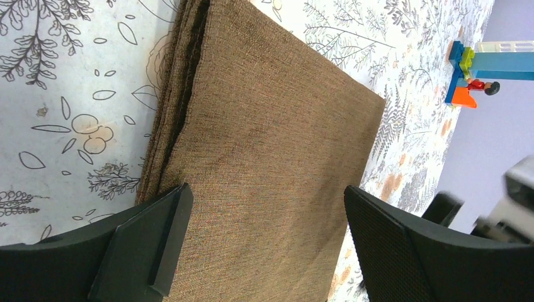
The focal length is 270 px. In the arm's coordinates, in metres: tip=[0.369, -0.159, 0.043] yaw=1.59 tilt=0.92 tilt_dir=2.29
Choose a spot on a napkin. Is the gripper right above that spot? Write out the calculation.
Napkin: pixel (271, 126)
Spot straight below the gripper: (226, 170)
Offset right in the picture ≈ 0.037 m
Offset up in the picture ≈ 0.023 m
Picture right, in the arm's axes = (cos(yaw), sin(yaw)) = (cos(1.59), sin(1.59)) = (-0.019, 1.000)
Picture up, in the arm's axes = (-sin(yaw), cos(yaw)) = (-1.000, -0.019)
Move = offset right × picture right + offset up × picture up = 0.037 × (-0.019, 1.000) + 0.023 × (-1.000, -0.019) = (-0.024, 0.037) m
New position = tip + move = (0.369, -0.159) + (-0.024, 0.037) = (0.345, -0.122) m
Distance to move = √((-0.024)² + 0.037²) = 0.044 m
Lined up (within 0.02 m)? 0.044 ≥ 0.02, so no
